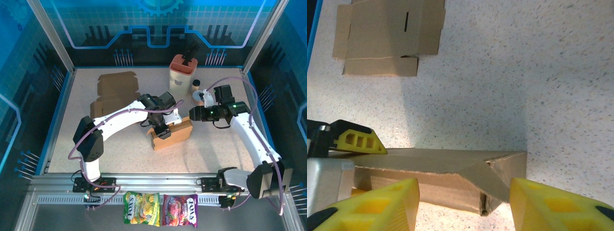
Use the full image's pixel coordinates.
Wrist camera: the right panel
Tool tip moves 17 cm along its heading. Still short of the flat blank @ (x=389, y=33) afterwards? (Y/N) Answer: Y
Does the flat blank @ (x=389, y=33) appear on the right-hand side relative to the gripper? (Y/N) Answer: N
